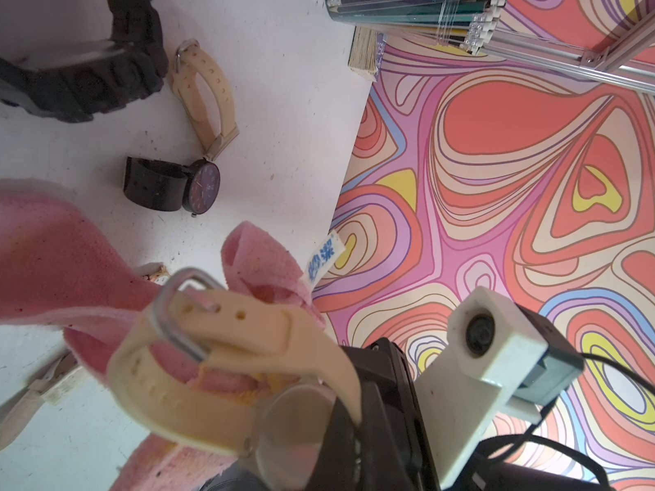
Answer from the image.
Determine the length of the black watch at (164,186). Tell me briefly.
2.8 inches.

Give me the range from the camera to the black watch at (164,186). Answer in a sentence.
It's 6.7 inches away.

Looking at this photo, what's the depth of the beige rubber-strap wristwatch at (194,64)? Answer in a sentence.
It's roughly 6.7 inches from the lens.

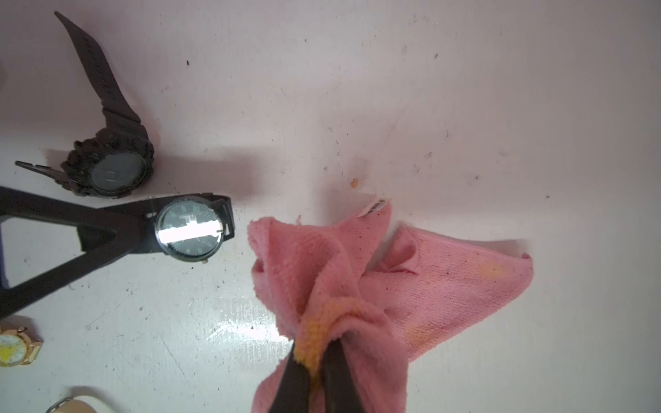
Give me the range from the camera to the chunkier black watch at (106,167). Answer in a sentence.
It's 6.7 inches away.

Looking at this photo, what's the depth of the pink cloth at (439,283)? Answer in a sentence.
It's roughly 7.2 inches from the lens.

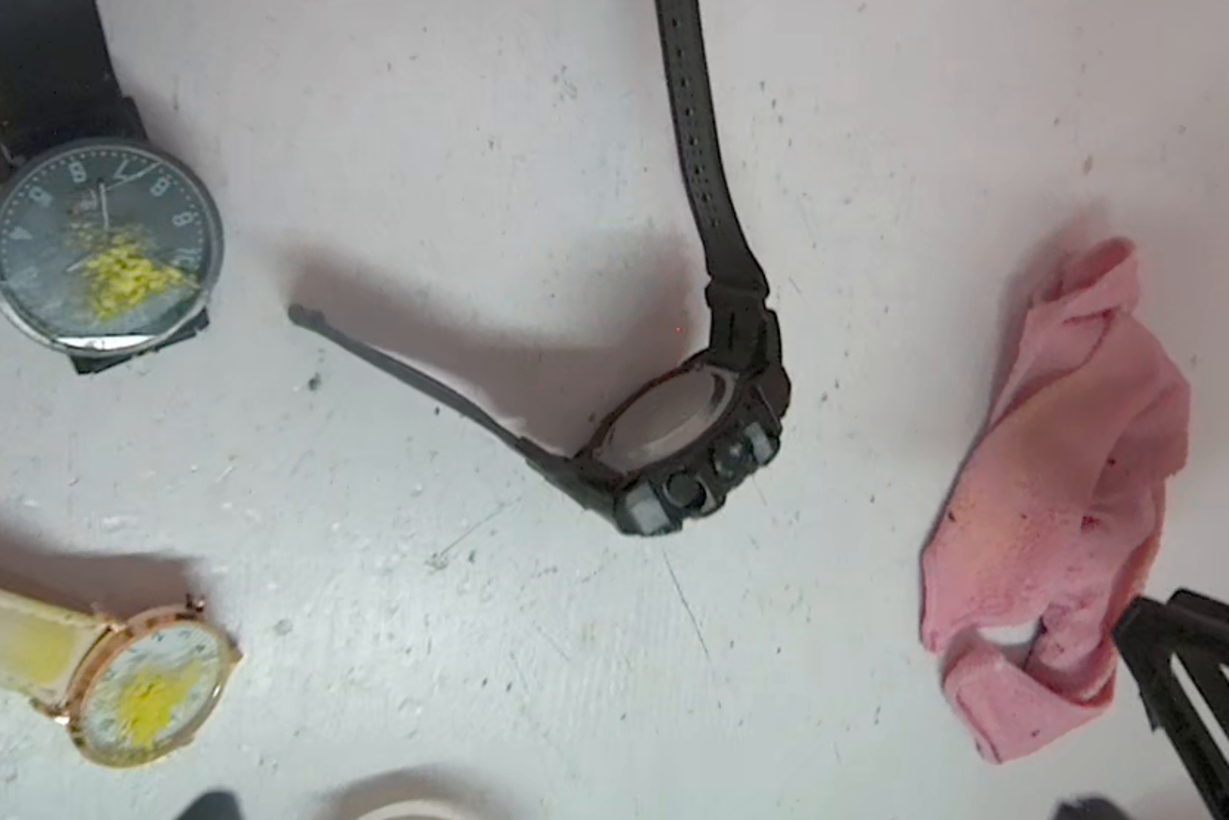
Give me the range from the camera to the beige wristwatch at (126,683). Answer in a sentence.
It's 7.7 inches away.

Looking at this photo, what's the depth of the cloth at (1042,547)? Answer in a sentence.
It's roughly 14.3 inches from the lens.

